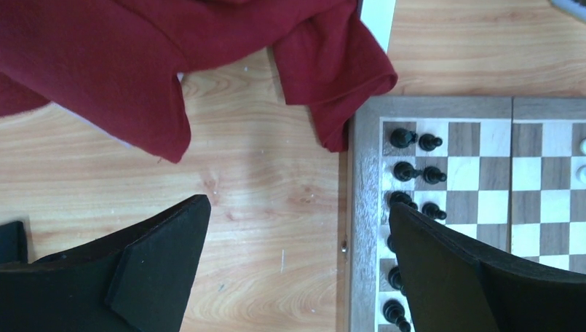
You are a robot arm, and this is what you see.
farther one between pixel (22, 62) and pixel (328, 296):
pixel (328, 296)
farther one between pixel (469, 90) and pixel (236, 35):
pixel (469, 90)
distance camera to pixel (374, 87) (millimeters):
259
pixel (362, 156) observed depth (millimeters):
276
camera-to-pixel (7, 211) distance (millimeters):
295
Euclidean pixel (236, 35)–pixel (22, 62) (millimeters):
132
